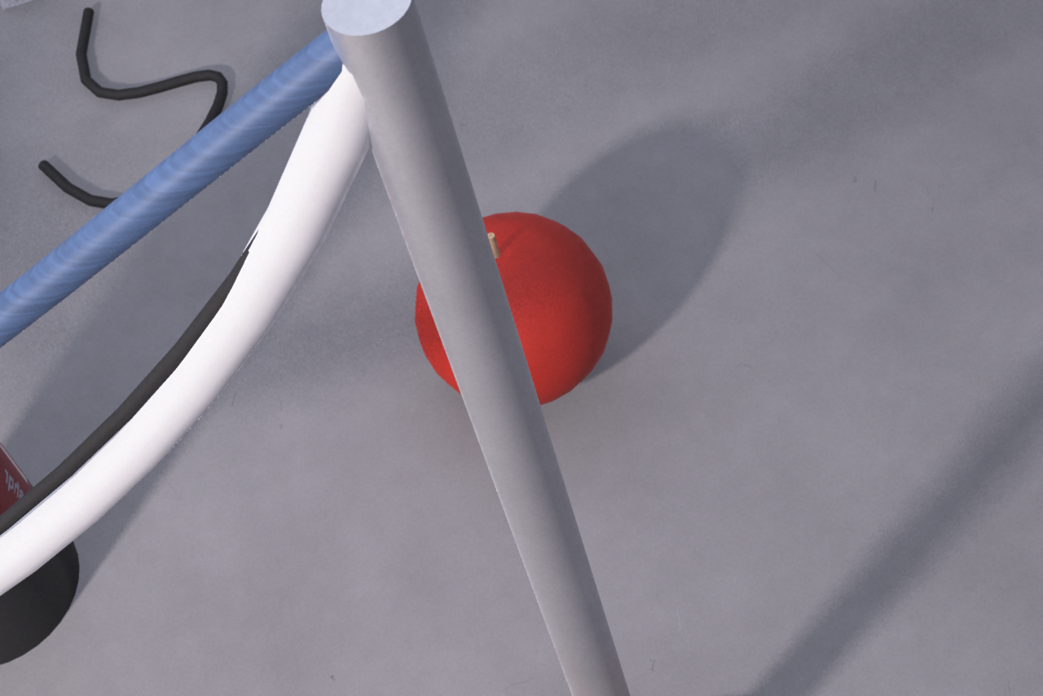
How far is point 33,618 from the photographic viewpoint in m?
0.618

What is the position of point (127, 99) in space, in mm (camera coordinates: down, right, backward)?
(-99, -157, -763)

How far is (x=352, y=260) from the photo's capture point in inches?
27.43

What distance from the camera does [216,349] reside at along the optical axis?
0.337 m

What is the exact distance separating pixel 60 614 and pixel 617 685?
0.243 metres

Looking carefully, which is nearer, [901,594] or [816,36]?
[901,594]

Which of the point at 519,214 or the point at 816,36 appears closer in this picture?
the point at 519,214

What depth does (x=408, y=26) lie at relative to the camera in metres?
0.279

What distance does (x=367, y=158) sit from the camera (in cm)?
72.4

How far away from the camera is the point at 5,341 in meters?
0.331

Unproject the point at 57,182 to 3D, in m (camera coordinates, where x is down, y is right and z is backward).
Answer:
(-0.064, -0.179, -0.741)

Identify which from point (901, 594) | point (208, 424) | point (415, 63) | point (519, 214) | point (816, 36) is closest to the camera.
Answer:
point (415, 63)

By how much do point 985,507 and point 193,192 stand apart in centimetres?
35.8

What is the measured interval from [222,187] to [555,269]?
178 mm

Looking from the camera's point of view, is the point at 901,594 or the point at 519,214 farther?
the point at 519,214

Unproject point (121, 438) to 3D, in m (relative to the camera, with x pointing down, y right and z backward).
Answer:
(0.017, -0.075, -0.361)

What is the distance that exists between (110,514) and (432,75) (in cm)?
39.5

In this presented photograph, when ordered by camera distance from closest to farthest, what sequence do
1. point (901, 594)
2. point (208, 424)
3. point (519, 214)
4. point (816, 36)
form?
1. point (901, 594)
2. point (519, 214)
3. point (208, 424)
4. point (816, 36)

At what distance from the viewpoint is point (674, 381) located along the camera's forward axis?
0.642 meters

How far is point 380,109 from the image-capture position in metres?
0.289

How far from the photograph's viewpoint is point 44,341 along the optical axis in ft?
2.299

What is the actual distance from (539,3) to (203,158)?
0.471 metres

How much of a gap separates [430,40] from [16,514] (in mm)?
410
